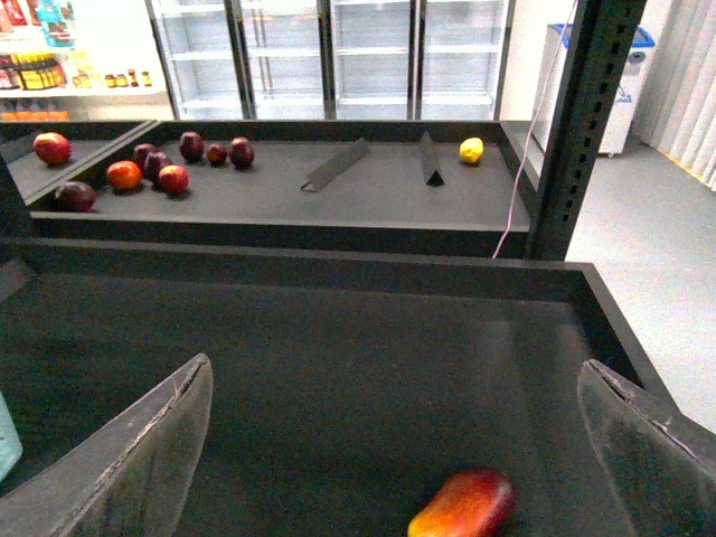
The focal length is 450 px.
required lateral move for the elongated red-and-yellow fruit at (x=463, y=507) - Right
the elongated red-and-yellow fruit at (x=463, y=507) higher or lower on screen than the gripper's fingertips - Lower
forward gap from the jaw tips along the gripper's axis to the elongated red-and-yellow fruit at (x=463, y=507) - 185 millimeters
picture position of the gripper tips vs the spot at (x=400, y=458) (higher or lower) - Higher
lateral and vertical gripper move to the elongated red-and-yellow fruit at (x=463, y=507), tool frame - Right 94 millimeters, down 344 millimeters
